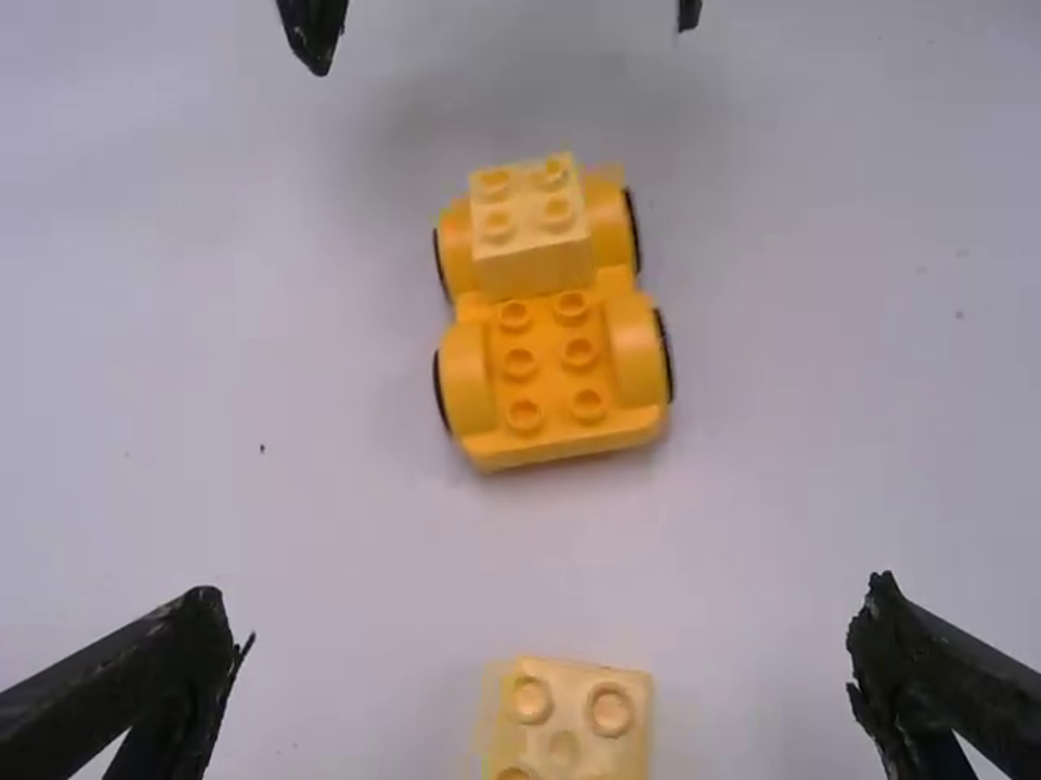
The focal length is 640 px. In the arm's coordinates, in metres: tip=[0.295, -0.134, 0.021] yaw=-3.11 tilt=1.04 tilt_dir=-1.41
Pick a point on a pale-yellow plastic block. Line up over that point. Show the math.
Pale-yellow plastic block: pixel (571, 717)
Spot straight below the gripper: (581, 669)
Error right in the picture: about -0.002 m
Error up in the picture: about -0.009 m
Picture right, in the arm's axes = (cos(yaw), sin(yaw)) = (cos(-3.11), sin(-3.11)) = (-1.000, -0.032)
Picture up, in the arm's axes = (-sin(yaw), cos(yaw)) = (0.032, -1.000)
Move = error right * picture right + error up * picture up = -0.002 * (-1.000, -0.032) + (-0.009) * (0.032, -1.000) = (0.002, 0.009) m
Goal = tip + move = (0.295, -0.134) + (0.002, 0.009) = (0.297, -0.125) m
Distance to move = sqrt(0.002^2 + 0.009^2) = 0.009 m
Already lined up (within 0.02 m)? 0.009 < 0.02, so yes
